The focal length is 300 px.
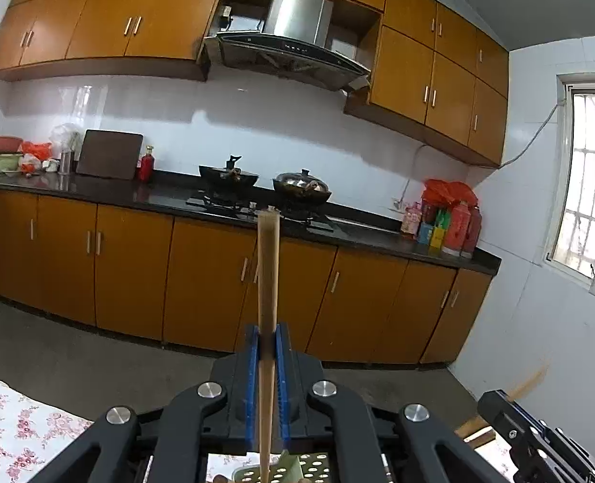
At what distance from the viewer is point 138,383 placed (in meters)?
1.086

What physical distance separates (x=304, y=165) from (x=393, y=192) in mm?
664

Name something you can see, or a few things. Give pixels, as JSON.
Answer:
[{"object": "chopstick", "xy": [267, 291]}]

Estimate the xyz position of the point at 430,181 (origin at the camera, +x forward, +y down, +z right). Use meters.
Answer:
(2.000, -0.449, 0.982)

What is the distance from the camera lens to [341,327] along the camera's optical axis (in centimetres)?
152.9

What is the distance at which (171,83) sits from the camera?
1.545 m

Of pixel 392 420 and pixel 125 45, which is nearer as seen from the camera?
pixel 392 420

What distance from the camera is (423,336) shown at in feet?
5.478

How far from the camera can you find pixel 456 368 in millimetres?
1796

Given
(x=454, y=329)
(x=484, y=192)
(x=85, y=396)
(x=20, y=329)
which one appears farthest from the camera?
(x=484, y=192)

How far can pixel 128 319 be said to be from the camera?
1289 mm

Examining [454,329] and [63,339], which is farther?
[454,329]

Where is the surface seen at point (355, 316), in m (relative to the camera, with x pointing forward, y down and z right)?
(1.527, 0.397, 0.313)

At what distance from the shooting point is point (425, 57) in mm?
1429

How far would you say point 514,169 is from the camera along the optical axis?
5.245 feet

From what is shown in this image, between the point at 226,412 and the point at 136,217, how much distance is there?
4.315ft

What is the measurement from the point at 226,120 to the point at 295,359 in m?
1.817

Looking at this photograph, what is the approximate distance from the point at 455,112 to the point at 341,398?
6.516 feet
